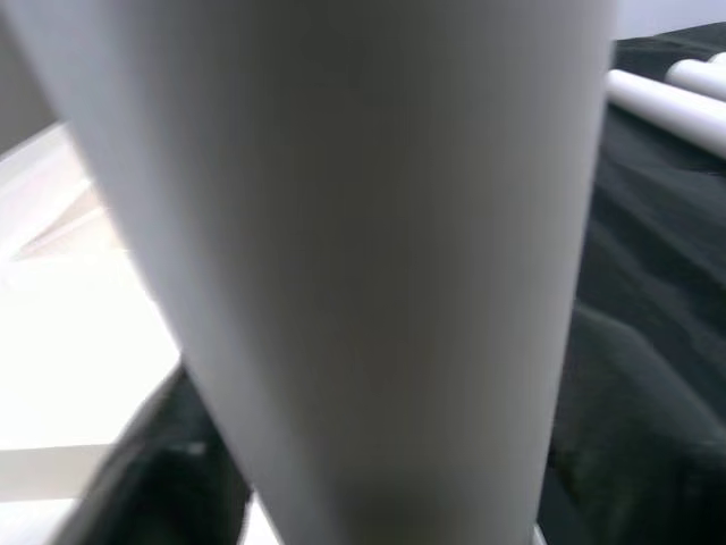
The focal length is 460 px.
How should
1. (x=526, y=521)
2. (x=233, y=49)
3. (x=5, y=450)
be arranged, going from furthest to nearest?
(x=5, y=450) → (x=526, y=521) → (x=233, y=49)

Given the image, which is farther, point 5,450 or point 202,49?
point 5,450

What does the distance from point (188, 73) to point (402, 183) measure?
20 mm

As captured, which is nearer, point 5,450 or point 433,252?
point 433,252

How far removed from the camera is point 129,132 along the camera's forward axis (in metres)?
0.04

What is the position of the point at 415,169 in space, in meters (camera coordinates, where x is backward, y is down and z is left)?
(-0.041, -0.009, -0.005)

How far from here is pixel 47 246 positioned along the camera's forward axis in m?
0.26

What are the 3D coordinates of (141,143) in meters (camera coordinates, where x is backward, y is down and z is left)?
(-0.042, -0.012, 0.021)

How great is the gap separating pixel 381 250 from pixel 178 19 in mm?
26

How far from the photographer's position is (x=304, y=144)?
0.129 ft

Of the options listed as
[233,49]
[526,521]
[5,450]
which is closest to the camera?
[233,49]

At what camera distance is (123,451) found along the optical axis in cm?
6.0

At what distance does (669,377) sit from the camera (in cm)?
6.0

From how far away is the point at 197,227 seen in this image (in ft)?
0.15

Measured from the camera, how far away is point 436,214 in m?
0.04

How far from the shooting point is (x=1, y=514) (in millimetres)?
130

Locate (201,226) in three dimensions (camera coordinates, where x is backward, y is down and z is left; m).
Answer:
(-0.044, -0.004, 0.016)

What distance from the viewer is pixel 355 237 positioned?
4.4cm

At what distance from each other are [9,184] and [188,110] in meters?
0.38

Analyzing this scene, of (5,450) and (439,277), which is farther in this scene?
(5,450)
